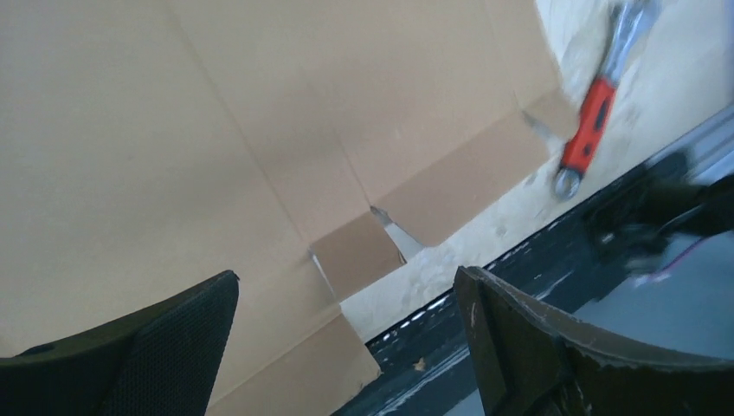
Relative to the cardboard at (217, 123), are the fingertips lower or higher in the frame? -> In the frame, the fingertips appear lower than the cardboard at (217, 123).
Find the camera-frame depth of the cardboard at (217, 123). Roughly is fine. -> Looks like 248 mm.
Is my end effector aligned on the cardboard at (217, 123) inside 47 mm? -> nope
